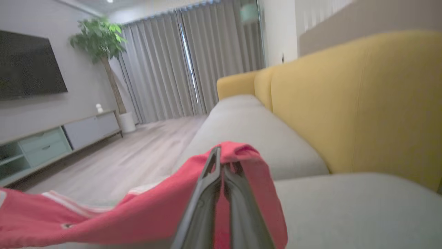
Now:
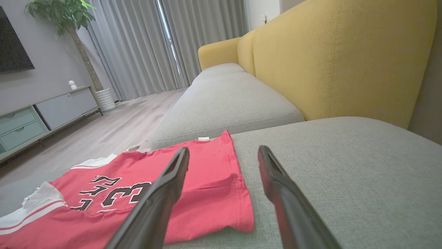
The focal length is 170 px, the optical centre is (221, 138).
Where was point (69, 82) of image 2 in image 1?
[97, 105]
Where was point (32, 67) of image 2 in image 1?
[66, 91]
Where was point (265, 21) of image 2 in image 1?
[282, 59]
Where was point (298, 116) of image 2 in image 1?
[321, 165]
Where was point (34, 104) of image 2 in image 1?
[62, 125]
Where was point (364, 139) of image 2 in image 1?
[396, 209]
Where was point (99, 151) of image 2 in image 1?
[116, 175]
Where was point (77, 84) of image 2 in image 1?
[103, 107]
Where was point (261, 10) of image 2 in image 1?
[278, 48]
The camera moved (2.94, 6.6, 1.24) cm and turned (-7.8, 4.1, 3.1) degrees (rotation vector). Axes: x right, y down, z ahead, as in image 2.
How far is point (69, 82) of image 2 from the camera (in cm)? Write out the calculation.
Same point in image 1: (97, 105)
Lens distortion: small
With the camera's turn undone = (97, 105) rotated by (7.8, -4.1, -3.1) degrees = (70, 85)
Parallax in y = 85 − 82 = 3 px, too small to triangulate
Depth ≈ 241.8 cm
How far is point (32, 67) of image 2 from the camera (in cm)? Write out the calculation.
Same point in image 1: (66, 91)
Lens distortion: too large to triangulate
Depth ≈ 198.3 cm
